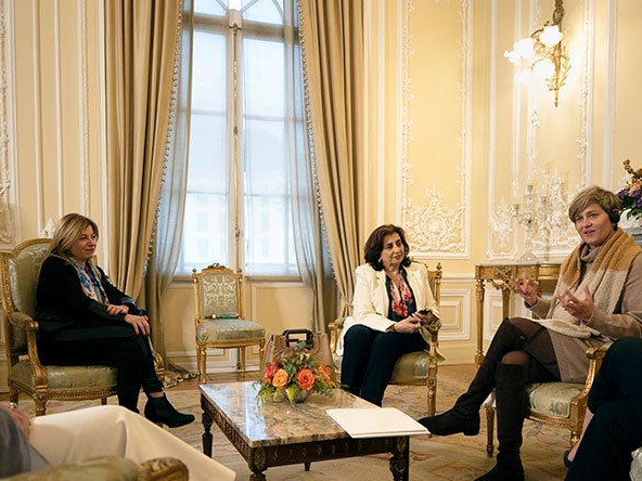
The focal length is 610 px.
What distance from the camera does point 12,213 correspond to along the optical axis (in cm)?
446

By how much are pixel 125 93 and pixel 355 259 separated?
2251mm

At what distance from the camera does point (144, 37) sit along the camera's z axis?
191 inches

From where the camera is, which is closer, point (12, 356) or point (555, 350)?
point (555, 350)

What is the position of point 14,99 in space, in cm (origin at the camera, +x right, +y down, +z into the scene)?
(-216, -97, 452)

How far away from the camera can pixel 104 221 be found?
15.3 ft

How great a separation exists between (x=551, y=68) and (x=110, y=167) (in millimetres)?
3434

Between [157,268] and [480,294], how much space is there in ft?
8.39

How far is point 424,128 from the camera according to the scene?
18.6 ft

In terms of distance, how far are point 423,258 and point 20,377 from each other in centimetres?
354

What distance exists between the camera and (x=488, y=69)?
565cm

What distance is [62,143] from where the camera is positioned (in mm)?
4632

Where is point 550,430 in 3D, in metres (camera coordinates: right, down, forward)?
(1.29, 1.07, 3.26)

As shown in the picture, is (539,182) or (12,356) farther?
(539,182)

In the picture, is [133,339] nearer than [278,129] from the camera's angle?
Yes

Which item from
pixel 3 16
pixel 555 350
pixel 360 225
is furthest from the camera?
pixel 360 225

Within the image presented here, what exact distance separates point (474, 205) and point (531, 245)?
3.02 ft

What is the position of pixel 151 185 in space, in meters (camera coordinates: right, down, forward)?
(-1.31, -0.40, 4.83)

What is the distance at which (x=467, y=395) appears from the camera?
2.61 meters

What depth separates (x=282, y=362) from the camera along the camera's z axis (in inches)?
90.8

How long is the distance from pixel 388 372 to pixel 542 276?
1.75 m

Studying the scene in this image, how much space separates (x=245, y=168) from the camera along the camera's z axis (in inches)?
210

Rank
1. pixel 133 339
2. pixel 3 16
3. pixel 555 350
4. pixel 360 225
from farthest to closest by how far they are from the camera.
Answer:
pixel 360 225 > pixel 3 16 > pixel 133 339 > pixel 555 350
